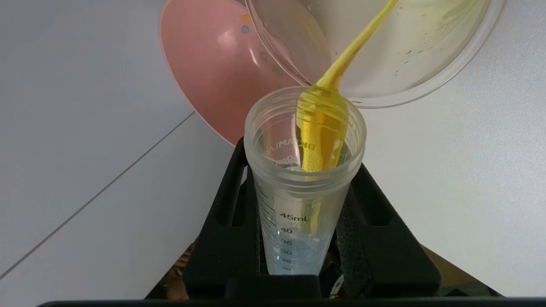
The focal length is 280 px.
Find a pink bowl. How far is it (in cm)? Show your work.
Location: (226, 70)
Endpoints: (180, 86), (256, 34)
Apparent size = √((256 − 180)² + (86 − 34)²) = 92 px
Actual size ≈ 8.4 cm
Depth = focal length × actual size / apparent size = 280 × 8.4 / 92 = 25.6 cm
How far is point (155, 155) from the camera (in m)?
0.400
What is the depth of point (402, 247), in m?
0.070
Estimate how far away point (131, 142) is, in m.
0.345
